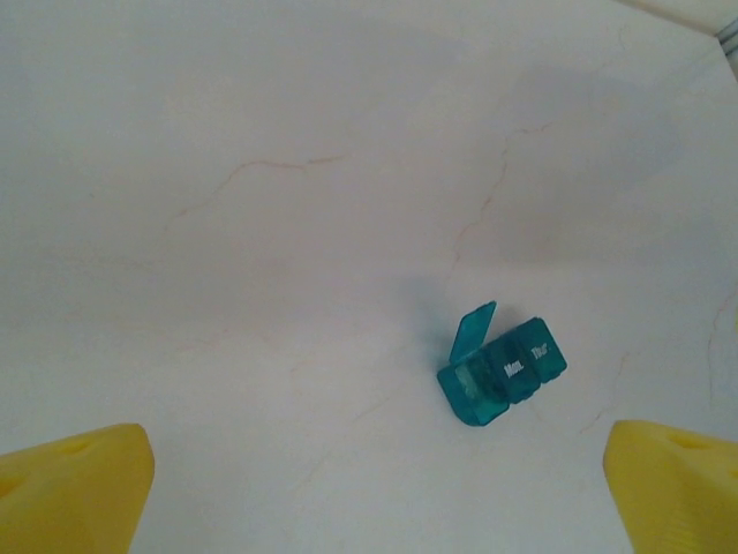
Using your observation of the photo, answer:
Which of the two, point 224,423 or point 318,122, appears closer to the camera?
point 224,423

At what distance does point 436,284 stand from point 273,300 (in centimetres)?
11.2

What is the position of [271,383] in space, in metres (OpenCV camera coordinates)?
(-0.053, 0.058, 0.243)

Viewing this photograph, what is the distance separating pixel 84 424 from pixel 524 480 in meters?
0.249

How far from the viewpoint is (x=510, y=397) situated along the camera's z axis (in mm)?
275

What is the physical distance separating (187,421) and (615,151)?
0.454 metres

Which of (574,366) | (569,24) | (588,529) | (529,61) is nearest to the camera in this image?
(588,529)

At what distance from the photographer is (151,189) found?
252 millimetres

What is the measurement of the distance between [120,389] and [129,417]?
0.014m

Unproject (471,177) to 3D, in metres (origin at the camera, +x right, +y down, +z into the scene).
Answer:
(0.080, -0.078, 0.357)

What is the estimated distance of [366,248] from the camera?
296 millimetres

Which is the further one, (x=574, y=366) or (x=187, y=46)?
(x=574, y=366)

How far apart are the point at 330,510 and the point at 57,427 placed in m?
0.134

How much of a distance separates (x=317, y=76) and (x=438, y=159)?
4.27 inches

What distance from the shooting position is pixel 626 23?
0.560 m

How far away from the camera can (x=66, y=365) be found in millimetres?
208

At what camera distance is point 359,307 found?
0.279 metres

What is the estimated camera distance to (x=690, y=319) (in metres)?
0.411

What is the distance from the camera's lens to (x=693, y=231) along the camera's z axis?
463 mm

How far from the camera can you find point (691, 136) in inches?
20.91

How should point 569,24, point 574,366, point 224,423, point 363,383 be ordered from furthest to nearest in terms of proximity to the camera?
point 569,24 → point 574,366 → point 363,383 → point 224,423

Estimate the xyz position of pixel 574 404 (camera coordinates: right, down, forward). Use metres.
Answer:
(0.147, 0.092, 0.322)

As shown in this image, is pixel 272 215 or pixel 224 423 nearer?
pixel 224 423
